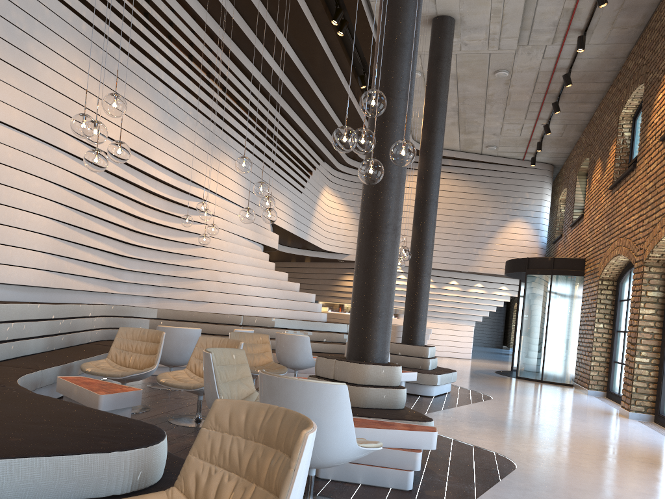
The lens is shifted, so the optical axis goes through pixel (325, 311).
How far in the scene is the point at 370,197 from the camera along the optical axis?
16.1 feet

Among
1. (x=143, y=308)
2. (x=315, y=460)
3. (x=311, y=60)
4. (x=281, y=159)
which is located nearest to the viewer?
(x=315, y=460)

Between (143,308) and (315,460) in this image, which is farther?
(143,308)

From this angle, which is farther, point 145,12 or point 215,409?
point 145,12

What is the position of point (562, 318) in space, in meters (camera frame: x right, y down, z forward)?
(5.16, 0.16, 12.47)

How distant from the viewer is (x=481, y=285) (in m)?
18.1

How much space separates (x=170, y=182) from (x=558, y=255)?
12.1 meters

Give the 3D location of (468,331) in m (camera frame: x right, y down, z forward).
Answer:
(4.67, 0.66, 18.74)

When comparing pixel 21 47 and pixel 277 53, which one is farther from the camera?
pixel 277 53

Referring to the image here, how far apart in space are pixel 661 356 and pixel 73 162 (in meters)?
7.95

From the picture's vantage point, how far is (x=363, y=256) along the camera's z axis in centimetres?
492

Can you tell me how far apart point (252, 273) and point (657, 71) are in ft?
23.2

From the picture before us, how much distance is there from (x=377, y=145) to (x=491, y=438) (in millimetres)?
3051

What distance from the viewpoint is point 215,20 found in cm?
882

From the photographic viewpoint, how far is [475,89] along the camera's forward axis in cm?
1225

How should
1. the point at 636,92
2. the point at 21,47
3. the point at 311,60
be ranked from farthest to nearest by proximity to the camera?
the point at 311,60
the point at 636,92
the point at 21,47

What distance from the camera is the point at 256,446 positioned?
197 cm

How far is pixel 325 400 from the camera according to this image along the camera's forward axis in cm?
285

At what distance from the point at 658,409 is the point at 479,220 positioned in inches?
395

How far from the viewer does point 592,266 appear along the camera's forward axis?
11649mm

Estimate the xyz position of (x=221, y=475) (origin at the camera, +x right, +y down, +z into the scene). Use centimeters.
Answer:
(-36, 57, 199)

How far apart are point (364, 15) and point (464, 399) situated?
20.7 feet

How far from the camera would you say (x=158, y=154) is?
25.1ft
